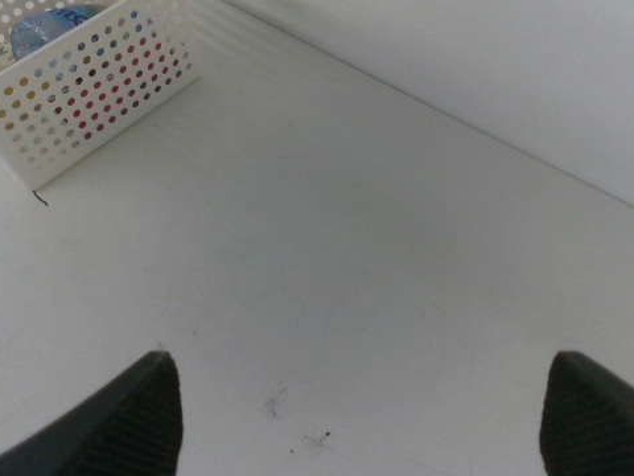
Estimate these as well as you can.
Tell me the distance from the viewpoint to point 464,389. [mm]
~506 millimeters
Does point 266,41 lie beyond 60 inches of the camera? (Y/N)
N
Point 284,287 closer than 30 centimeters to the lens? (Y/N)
N
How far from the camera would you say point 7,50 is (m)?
~0.671 meters
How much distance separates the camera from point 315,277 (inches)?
~22.4 inches
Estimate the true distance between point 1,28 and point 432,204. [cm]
~50.3 centimeters
